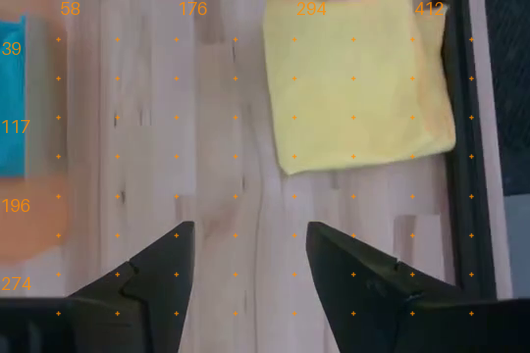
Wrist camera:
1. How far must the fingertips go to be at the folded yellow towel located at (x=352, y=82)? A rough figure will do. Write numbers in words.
Twenty-three centimetres
